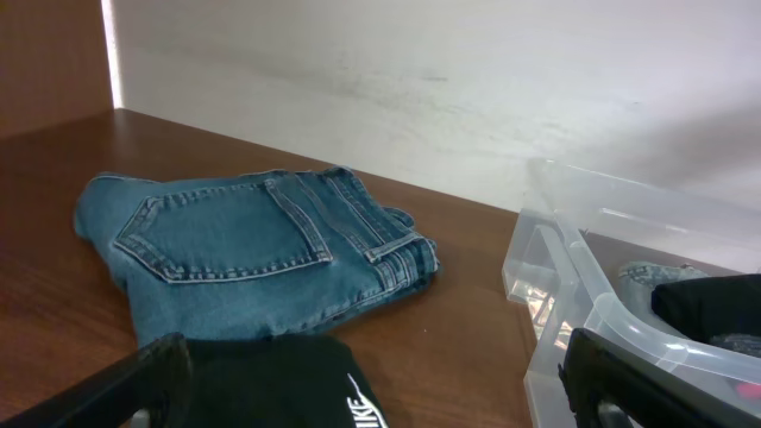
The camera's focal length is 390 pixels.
How far are the fingers' ends from the jeans at (255, 256)? No need to be exact.
Answer: 0.24 m
Fingertips to the black garment at (709, 307), what's the distance? No need to be exact.
Answer: 0.37 m
